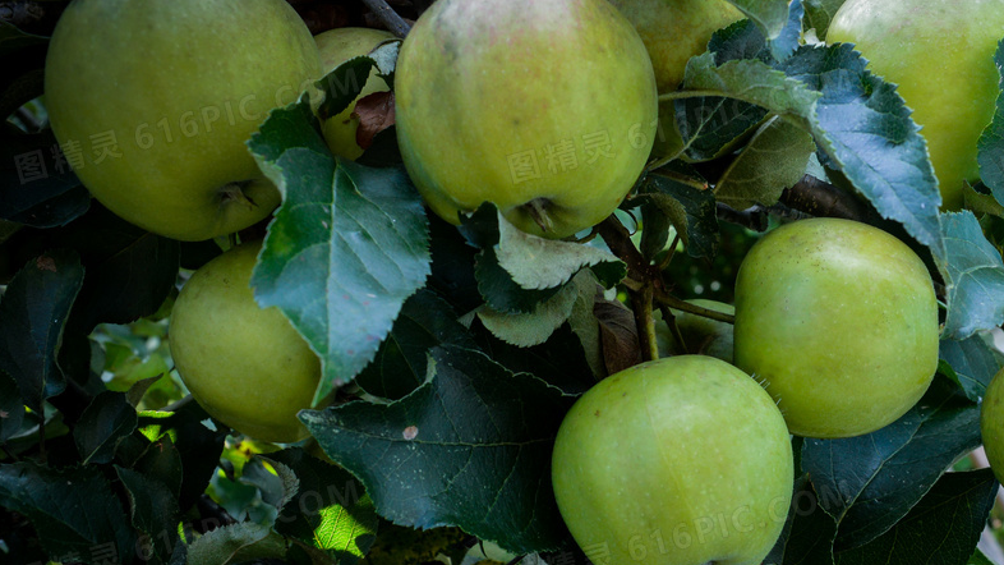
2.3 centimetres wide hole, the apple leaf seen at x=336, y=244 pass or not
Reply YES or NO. NO
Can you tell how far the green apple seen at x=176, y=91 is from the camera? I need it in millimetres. 344 millimetres
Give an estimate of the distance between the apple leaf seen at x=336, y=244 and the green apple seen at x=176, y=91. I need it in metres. 0.072 metres
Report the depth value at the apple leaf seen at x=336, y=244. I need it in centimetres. 32.4 centimetres
